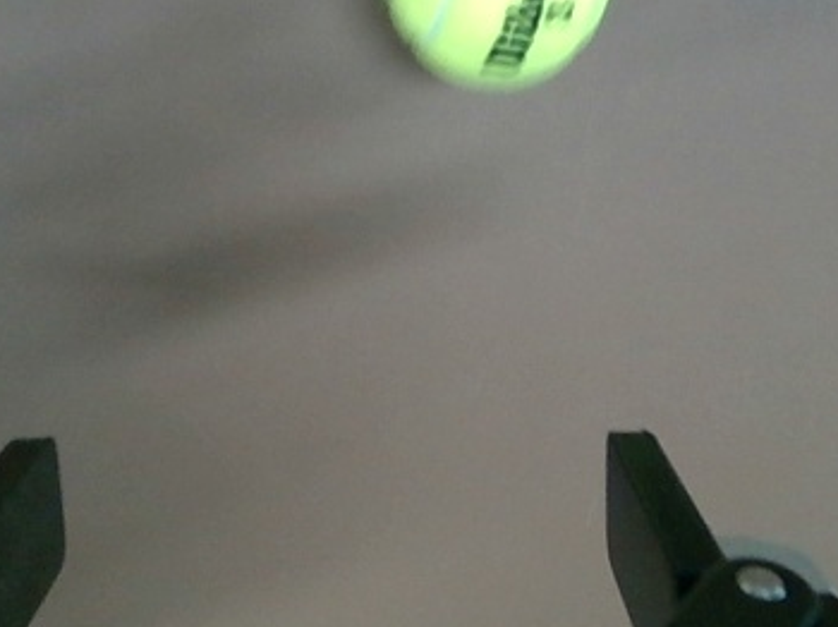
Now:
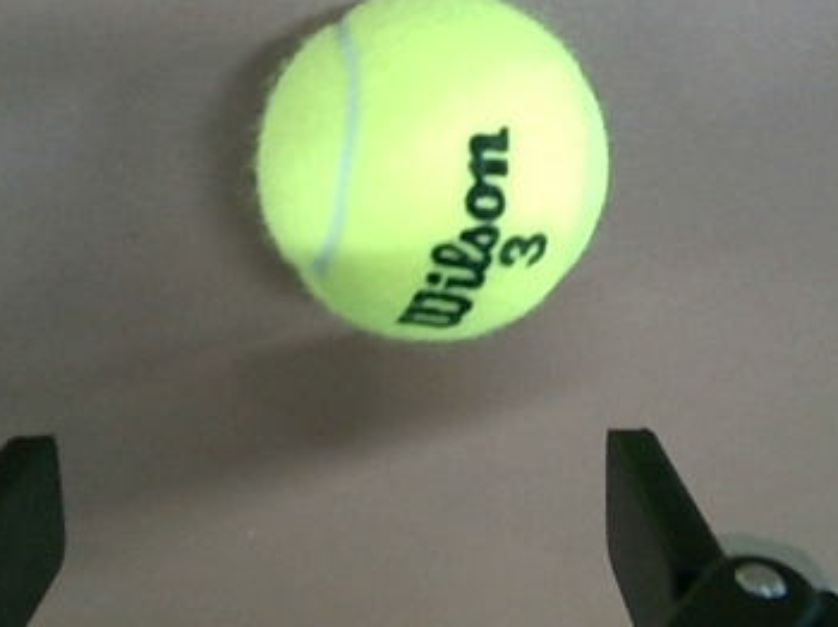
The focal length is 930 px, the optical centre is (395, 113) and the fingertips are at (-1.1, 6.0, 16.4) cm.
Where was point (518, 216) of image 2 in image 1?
out of view
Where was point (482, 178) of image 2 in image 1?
out of view
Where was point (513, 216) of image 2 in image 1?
out of view
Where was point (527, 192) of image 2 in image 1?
out of view
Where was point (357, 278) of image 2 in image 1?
[458, 36]
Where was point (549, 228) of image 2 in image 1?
out of view
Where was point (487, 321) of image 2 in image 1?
[535, 68]
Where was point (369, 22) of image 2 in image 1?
out of view
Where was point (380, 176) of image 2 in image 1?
out of view
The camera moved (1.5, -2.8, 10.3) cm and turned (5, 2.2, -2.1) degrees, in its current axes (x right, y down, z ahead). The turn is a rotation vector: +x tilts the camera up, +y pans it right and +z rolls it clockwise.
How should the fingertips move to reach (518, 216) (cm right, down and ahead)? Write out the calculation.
Same point in image 1: out of view, so can't triangulate
Depth ≈ 15.9 cm
Right of the camera = (x − centre x) × depth ÷ focal length = (518 − 395) × 15.9 ÷ 930 = 2.1 cm
Down from the camera = (y − centre y) × depth ÷ focal length = (216 − 113) × 15.9 ÷ 930 = 1.8 cm
Offset = (right, down, depth) − fingertips = (2.1, 1.8, 15.9) − (-1.1, 6.0, 16.4) = (3.2, -4.2, -0.5) cm
Would the fingertips close on that exact spot? no
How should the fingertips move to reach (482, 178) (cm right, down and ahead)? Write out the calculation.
Same point in image 1: out of view, so can't triangulate
Depth ≈ 15.6 cm
Right of the camera = (x − centre x) × depth ÷ focal length = (482 − 395) × 15.6 ÷ 930 = 1.5 cm
Down from the camera = (y − centre y) × depth ÷ focal length = (178 − 113) × 15.6 ÷ 930 = 1.1 cm
Offset = (right, down, depth) − fingertips = (1.5, 1.1, 15.6) − (-1.1, 6.0, 16.4) = (2.6, -4.9, -0.8) cm
Would the fingertips close on that exact spot? no
